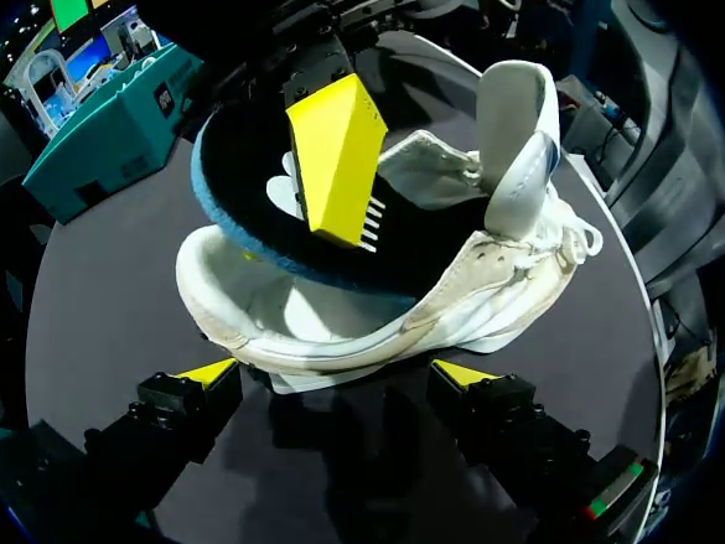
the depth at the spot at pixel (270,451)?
Depth: 14.5 cm.

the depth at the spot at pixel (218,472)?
Depth: 13.2 cm.

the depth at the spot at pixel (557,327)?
Depth: 18.6 cm.

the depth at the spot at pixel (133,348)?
Depth: 16.8 cm.

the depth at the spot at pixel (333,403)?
Depth: 16.3 cm.

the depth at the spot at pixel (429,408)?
Depth: 16.2 cm.

